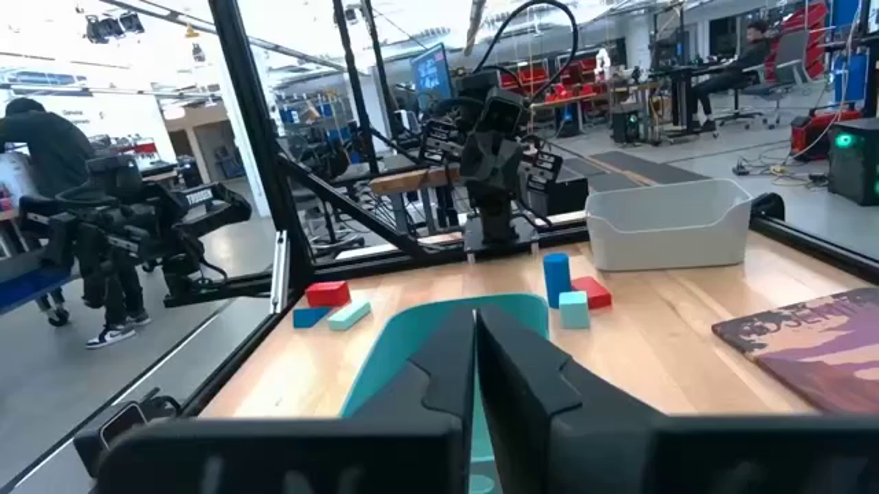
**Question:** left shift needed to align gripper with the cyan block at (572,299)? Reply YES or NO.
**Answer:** NO

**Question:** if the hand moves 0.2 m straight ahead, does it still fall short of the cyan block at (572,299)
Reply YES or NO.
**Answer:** YES

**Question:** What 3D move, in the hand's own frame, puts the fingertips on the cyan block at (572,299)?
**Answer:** 0.134 m to the right; 0.170 m down; 0.329 m forward

